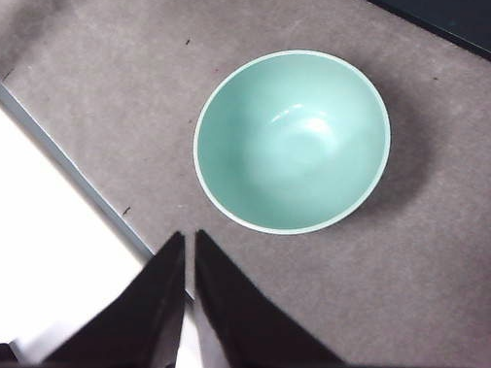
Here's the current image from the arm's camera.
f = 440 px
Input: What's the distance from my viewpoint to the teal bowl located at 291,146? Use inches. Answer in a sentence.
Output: The teal bowl located at 291,146 lies at roughly 12.7 in from the camera.
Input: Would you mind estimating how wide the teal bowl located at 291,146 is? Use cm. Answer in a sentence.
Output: A grasp on the teal bowl located at 291,146 requires a jaw opening of about 11.7 cm.
